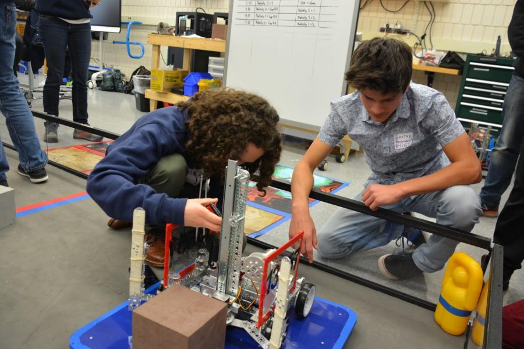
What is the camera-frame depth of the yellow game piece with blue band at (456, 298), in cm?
114.1
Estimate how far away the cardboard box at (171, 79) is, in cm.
359.4
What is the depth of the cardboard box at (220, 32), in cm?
359.6
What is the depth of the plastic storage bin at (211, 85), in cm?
337.4
